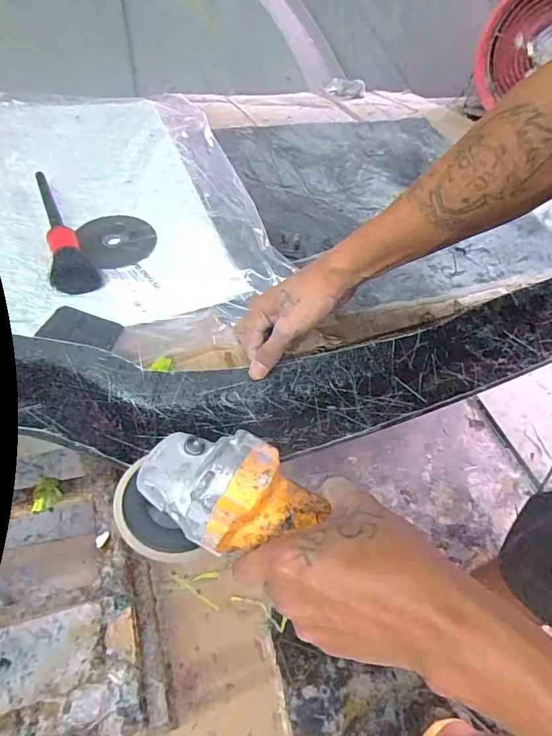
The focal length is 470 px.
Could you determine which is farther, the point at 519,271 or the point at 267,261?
the point at 519,271

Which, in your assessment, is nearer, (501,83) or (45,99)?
(45,99)

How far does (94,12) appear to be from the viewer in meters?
1.23

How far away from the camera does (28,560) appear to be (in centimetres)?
100.1

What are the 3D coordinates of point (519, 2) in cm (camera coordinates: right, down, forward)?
(45.8, -68.6, 88.7)

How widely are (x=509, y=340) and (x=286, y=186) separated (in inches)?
16.03

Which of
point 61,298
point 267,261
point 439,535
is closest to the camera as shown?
point 61,298

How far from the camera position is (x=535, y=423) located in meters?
1.47

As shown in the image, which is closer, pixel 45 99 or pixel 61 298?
pixel 61 298

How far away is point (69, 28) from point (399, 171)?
107.2 centimetres

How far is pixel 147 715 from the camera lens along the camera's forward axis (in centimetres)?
46.3

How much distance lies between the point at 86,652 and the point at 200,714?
0.25 metres

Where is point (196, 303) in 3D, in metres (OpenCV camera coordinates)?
(-0.090, -0.073, 0.535)

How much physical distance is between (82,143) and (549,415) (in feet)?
4.83

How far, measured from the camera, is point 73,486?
0.59 metres

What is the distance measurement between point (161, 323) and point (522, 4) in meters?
0.94

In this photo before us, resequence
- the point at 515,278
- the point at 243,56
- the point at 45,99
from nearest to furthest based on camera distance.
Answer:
1. the point at 515,278
2. the point at 45,99
3. the point at 243,56

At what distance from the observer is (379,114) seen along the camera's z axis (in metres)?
0.95

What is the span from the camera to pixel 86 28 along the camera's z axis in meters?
1.27

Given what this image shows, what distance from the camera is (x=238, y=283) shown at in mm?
552

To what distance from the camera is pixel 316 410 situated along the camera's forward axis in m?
0.48

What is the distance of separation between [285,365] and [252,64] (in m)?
1.31

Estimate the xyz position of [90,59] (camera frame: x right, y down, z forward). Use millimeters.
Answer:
(-531, -882, 1350)
